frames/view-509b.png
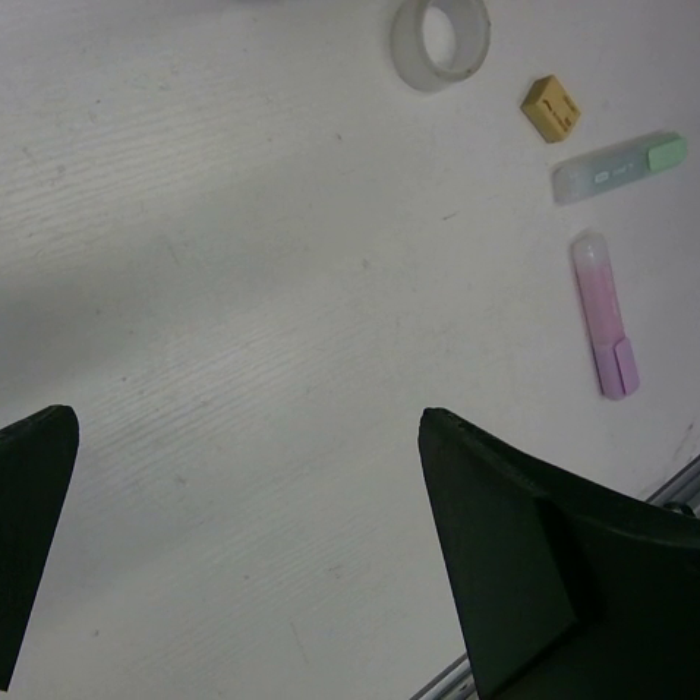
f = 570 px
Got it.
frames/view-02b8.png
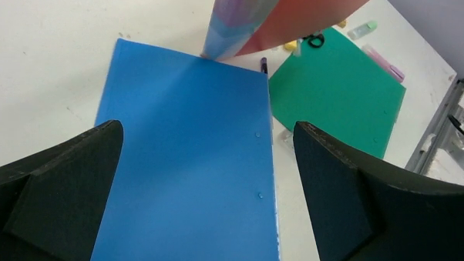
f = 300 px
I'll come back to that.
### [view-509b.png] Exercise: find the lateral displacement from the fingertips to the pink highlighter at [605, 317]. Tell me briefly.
Around 0.228m to the right.

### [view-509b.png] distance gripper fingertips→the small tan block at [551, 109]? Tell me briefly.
Estimated at 0.293m.

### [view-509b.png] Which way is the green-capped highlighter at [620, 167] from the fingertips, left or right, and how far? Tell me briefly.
Maybe 0.230m to the right.

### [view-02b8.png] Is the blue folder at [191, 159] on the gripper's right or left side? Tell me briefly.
Left.

